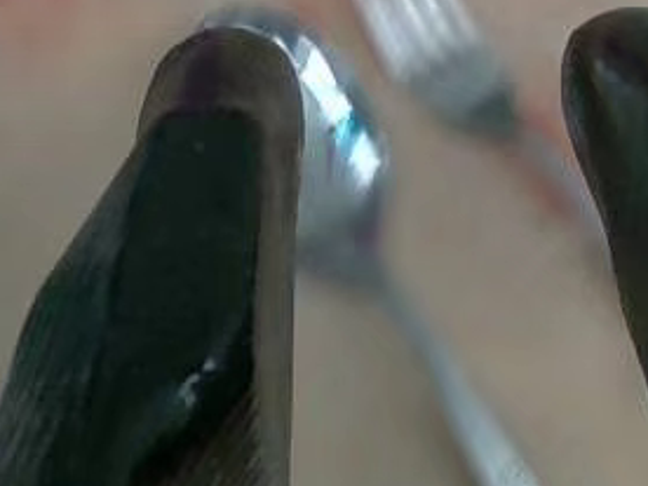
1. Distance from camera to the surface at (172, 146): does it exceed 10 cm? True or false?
false
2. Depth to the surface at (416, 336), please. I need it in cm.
18.9 cm
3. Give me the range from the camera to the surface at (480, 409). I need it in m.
0.185 m
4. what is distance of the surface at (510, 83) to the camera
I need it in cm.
22.6 cm
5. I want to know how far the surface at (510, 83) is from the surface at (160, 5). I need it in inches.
3.5 in
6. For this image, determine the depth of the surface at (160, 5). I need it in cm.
23.0 cm
